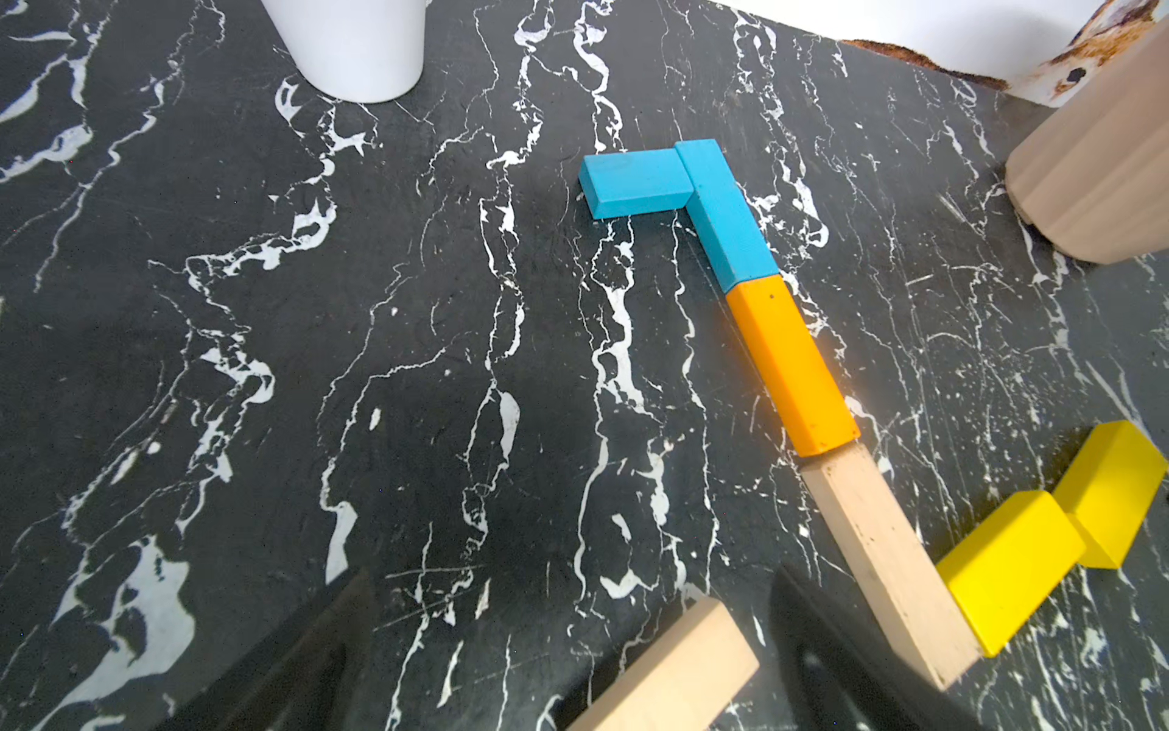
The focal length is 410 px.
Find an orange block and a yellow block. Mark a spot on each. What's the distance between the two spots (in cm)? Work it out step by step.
Orange block: pixel (801, 387), depth ~ 19.8 cm
Yellow block: pixel (1000, 572), depth ~ 18.4 cm
Difference in the image plane ~ 11.2 cm
Depth difference = 19.8 - 18.4 = 1.4 cm
Distance = sqrt(difference in the image plane**2 + depth difference**2) = sqrt(11.2**2 + 1.4**2) = 11.3 cm
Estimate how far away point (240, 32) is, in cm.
22.1
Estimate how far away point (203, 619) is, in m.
0.135
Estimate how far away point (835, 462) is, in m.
0.188
